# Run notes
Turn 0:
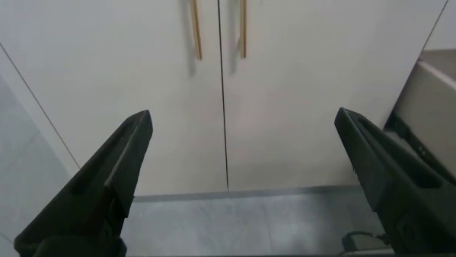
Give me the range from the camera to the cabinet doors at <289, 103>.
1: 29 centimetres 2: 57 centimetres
2

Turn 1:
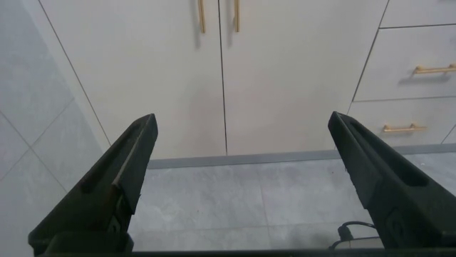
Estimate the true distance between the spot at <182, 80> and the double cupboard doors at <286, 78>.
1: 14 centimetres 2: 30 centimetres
2

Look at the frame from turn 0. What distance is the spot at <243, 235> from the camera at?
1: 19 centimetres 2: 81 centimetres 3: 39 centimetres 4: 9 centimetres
2

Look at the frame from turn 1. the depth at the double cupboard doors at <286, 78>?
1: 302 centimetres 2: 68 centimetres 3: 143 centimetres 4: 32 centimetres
2

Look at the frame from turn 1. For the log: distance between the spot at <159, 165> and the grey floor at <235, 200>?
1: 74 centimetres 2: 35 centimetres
2

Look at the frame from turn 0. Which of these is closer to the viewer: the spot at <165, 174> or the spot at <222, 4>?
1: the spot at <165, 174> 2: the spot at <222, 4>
2

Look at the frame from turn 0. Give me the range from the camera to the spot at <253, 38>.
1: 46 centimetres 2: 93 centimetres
1

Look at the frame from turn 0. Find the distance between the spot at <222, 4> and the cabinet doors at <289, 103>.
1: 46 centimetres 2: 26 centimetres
2

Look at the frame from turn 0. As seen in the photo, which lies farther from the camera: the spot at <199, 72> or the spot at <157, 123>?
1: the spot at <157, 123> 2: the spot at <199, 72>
1

